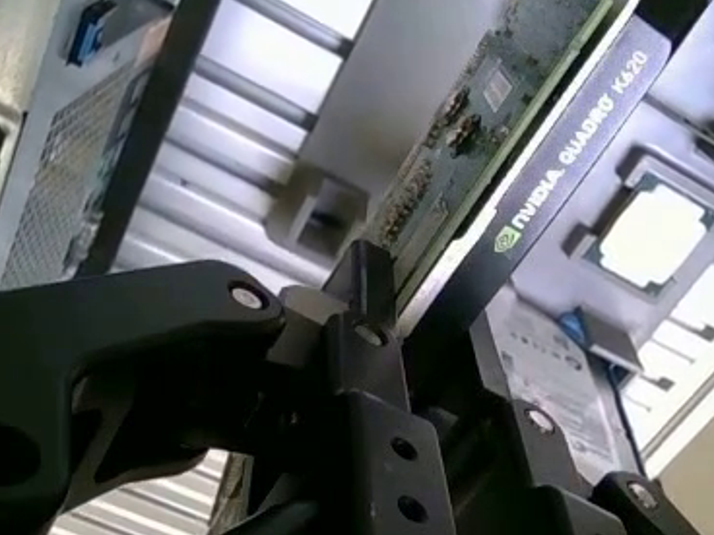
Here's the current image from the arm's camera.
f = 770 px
1. Estimate the camera's range to the gpu at (522, 84). (in cm) Leave out the unit.
13.3
2. What depth would a depth sensor at the camera report for the point at (30, 347)? (in cm) Leave out the unit.
7.9
3. Please report how much more distance separates the camera from the point at (22, 123) than from the point at (614, 506). (in cm) Leave out the unit.
10.7
4. Quick one: the point at (107, 123) nearer the lens than the point at (385, 156)?
Yep.
5. What's the distance to the point at (130, 225) from the camera position? (in cm) Leave out the unit.
41.4
